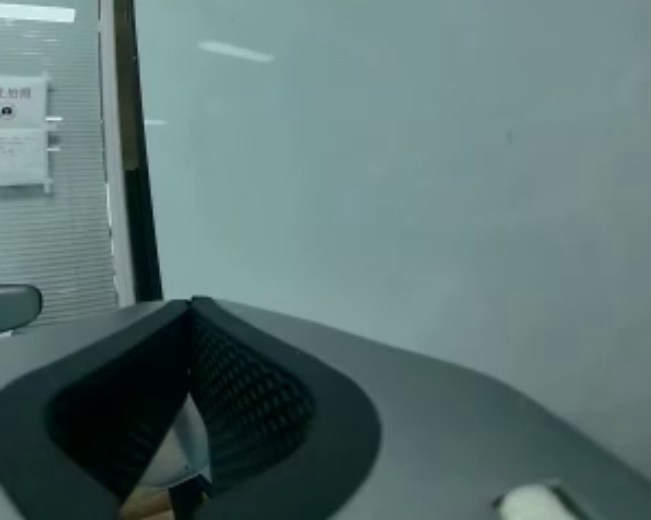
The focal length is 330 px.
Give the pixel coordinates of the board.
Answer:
[523,31]

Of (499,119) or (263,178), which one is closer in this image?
(499,119)

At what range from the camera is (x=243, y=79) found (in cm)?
16.6

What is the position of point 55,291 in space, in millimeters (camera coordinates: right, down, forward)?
(-934, 186, 965)

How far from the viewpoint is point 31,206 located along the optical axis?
85.8 centimetres

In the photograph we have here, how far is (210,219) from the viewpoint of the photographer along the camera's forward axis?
0.218m

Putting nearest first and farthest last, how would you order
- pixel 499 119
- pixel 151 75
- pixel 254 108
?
pixel 499 119
pixel 254 108
pixel 151 75

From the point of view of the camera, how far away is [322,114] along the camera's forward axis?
0.143 meters

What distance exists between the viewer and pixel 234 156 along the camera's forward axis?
0.187m

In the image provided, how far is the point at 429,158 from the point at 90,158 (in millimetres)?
1296

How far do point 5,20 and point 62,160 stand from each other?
0.663 meters

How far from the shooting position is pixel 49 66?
2.625ft

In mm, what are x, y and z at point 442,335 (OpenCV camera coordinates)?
(44, 29, 137)

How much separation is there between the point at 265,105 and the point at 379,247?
0.304 feet

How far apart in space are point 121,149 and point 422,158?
1.308 m

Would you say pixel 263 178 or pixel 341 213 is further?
pixel 263 178

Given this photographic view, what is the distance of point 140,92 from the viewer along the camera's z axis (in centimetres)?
25.0

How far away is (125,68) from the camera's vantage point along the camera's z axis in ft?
3.361
